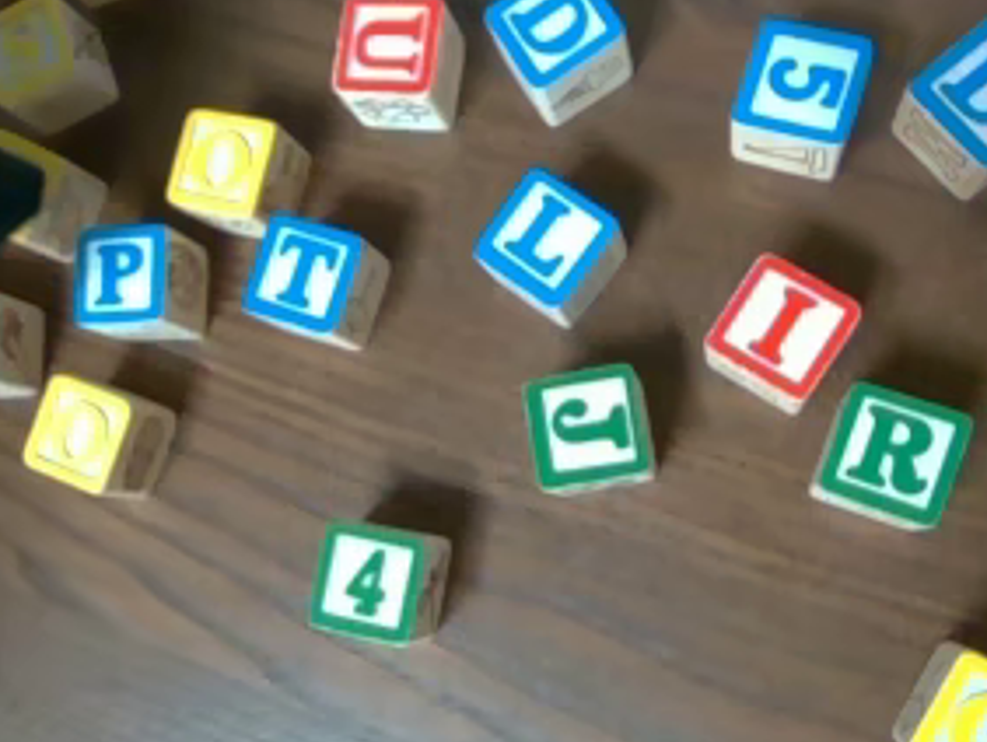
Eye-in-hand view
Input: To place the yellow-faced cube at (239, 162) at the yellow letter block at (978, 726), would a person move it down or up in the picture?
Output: down
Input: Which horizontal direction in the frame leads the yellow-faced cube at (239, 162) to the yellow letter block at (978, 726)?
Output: right
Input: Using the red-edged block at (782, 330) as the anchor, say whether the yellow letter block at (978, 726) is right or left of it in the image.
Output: right
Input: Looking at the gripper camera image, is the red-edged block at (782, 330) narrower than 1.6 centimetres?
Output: no
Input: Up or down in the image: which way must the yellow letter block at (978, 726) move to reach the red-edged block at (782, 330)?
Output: up
